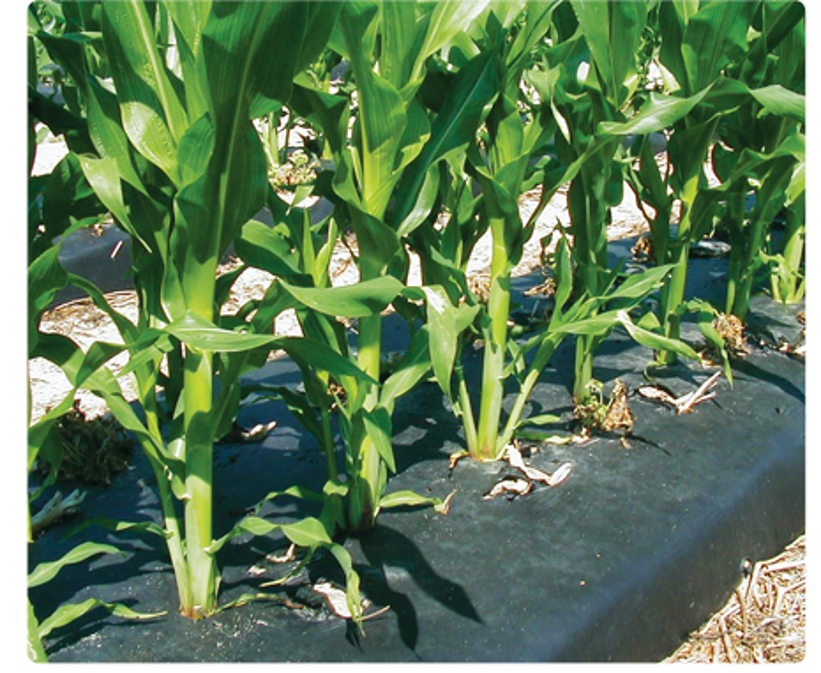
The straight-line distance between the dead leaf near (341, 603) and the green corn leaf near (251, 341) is 0.30 metres.
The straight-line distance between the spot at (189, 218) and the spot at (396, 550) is 0.41 metres.
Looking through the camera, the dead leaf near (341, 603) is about 1.26 metres away.
